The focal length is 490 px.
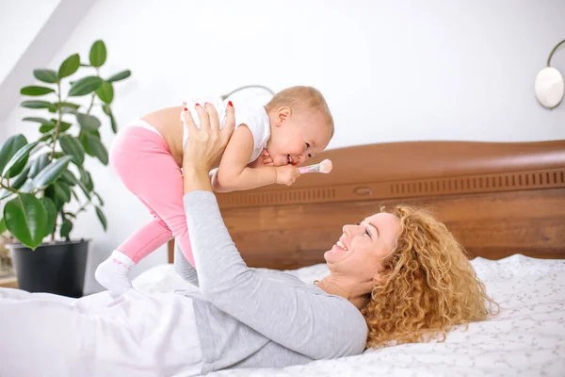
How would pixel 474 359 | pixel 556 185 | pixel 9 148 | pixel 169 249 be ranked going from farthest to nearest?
pixel 169 249 → pixel 9 148 → pixel 556 185 → pixel 474 359

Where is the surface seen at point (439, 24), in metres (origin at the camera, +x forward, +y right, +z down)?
(2.18, 0.70, -0.73)

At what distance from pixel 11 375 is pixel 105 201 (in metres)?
2.30

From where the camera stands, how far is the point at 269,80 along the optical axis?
2561mm

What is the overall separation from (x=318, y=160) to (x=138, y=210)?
123 cm

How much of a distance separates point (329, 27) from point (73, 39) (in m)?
1.72

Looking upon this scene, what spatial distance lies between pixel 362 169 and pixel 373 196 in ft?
0.43

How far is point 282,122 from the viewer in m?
1.35

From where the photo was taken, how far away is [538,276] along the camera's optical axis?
62.2 inches

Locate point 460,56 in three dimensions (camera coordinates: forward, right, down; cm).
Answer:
(214, 78, -58)

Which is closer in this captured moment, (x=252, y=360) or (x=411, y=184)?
(x=252, y=360)

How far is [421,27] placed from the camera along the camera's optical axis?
221 centimetres

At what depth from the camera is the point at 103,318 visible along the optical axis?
0.96m

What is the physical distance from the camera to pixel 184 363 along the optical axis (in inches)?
37.7

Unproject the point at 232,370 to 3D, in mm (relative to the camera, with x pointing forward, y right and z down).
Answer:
(969, -100, 362)

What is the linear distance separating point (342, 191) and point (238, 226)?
0.57 metres

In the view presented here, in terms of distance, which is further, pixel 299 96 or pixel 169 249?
pixel 169 249

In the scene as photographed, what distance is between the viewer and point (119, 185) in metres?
2.99

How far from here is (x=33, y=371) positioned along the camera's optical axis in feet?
2.73

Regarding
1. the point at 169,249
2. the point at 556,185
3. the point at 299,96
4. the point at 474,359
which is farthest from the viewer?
the point at 169,249

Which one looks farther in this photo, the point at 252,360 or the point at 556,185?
the point at 556,185

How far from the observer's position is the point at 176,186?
3.75ft

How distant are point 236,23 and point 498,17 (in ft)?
4.33
